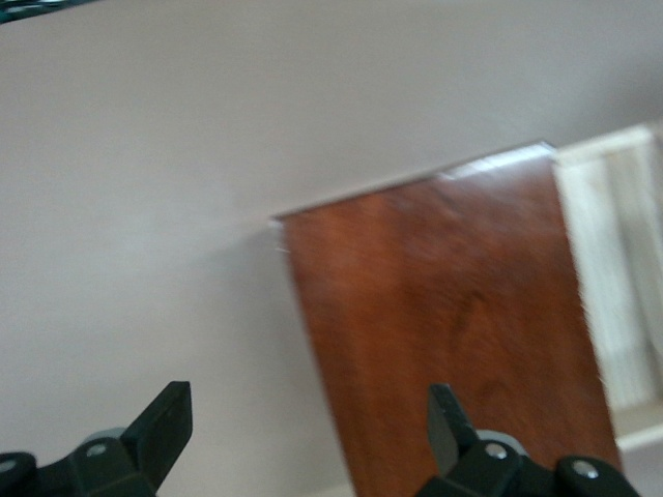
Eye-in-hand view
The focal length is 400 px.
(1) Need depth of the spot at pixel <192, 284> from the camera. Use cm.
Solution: 57.5
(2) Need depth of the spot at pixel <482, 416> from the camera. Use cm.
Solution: 38.0
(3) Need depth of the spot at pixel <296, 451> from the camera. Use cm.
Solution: 60.1
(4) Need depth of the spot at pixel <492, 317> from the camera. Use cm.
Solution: 37.1
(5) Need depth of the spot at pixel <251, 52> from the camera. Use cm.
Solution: 54.8
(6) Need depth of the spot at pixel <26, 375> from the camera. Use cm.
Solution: 58.0
